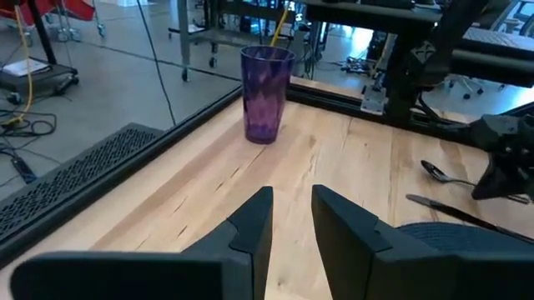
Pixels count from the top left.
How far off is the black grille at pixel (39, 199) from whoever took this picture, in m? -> 0.624 metres
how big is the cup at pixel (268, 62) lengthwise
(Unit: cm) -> 17.1 centimetres
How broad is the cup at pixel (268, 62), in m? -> 0.072 metres
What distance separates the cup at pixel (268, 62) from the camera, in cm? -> 40.8 centimetres
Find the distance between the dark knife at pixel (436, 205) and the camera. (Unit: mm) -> 407 millimetres
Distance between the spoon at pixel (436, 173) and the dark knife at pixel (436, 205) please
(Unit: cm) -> 7.9 centimetres
